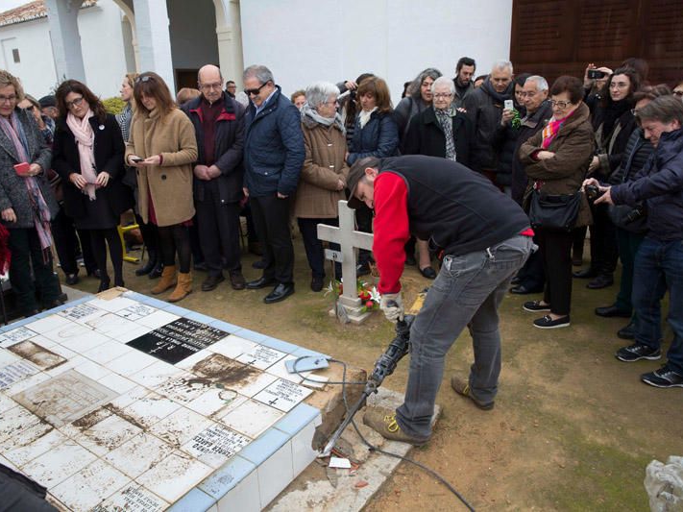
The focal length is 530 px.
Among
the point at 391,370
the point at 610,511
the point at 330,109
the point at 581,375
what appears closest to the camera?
the point at 610,511

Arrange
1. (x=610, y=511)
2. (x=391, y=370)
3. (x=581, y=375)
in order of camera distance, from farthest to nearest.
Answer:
(x=581, y=375), (x=391, y=370), (x=610, y=511)

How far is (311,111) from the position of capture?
4659 mm

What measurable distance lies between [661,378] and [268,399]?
248 centimetres

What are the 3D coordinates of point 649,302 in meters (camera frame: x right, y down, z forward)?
(2.03, 0.30, 3.55)

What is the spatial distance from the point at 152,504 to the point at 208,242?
3337mm

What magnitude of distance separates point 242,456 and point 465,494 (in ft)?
3.58

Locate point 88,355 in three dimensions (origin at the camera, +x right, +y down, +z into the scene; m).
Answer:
(-1.56, 0.62, 3.24)

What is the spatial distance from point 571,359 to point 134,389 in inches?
114

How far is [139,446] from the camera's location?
2402 mm

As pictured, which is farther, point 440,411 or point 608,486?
point 440,411

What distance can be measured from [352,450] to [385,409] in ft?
1.32

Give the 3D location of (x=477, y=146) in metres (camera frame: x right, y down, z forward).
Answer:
(1.35, -1.09, 5.29)

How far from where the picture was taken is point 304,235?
199 inches

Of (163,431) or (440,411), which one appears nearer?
(163,431)

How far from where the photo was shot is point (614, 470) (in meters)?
2.70

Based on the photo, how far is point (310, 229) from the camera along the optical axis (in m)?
4.95

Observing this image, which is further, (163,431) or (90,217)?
(90,217)

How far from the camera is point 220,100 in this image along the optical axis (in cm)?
484

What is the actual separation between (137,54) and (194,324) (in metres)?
9.02

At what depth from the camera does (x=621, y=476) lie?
265 cm

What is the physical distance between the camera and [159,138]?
4.60 m

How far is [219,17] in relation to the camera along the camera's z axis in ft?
37.6
